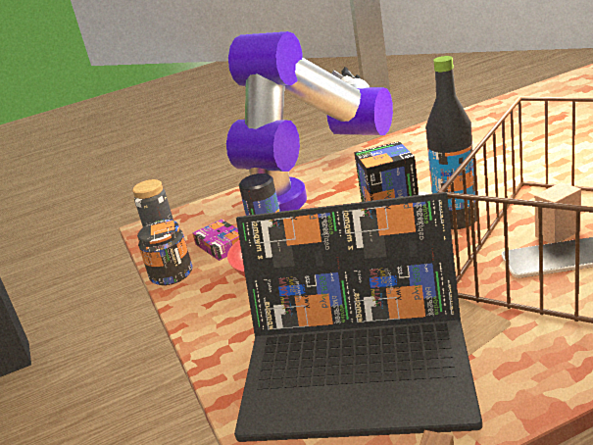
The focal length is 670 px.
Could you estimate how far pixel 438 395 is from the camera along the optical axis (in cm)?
85.0

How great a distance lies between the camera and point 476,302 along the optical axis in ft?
3.349

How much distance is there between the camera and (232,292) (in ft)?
3.804

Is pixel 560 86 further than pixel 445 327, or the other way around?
pixel 560 86

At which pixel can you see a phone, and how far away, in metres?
(558,257), 1.074 metres

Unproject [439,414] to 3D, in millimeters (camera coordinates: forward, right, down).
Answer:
(823, 172, 231)

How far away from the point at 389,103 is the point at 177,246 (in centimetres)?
59.9

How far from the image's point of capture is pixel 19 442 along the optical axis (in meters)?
1.871

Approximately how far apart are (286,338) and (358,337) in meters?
0.106

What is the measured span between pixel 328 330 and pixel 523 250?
0.355 meters

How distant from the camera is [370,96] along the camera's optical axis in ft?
4.719

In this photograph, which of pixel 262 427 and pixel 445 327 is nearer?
pixel 262 427

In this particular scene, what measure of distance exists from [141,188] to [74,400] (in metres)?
1.031

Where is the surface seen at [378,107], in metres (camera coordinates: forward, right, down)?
(1.446, 0.176, -0.247)

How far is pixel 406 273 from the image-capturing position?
96.9 centimetres

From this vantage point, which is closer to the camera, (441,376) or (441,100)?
(441,376)

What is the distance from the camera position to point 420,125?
5.512 feet

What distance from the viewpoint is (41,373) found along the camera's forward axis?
213.5 centimetres

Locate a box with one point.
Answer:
(217, 238)
